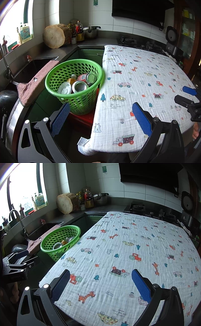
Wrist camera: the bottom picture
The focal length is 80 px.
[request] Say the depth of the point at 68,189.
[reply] 77.3 cm.
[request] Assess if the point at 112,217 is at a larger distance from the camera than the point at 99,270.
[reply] Yes.
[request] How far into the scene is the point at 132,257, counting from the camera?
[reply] 25.4 cm.
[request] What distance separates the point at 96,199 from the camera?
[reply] 93.3 cm.
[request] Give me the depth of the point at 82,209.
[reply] 89.6 cm.
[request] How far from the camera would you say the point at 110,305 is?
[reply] 15.0 cm.
